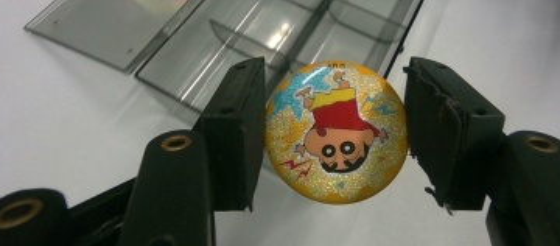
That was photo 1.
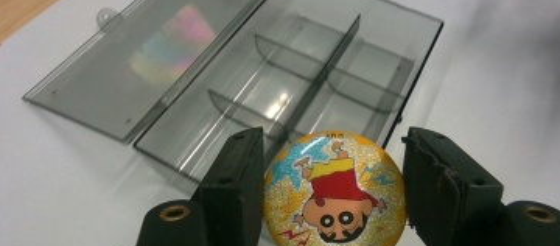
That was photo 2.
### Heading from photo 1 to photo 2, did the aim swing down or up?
up

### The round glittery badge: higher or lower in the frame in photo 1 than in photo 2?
higher

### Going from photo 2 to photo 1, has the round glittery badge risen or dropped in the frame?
risen

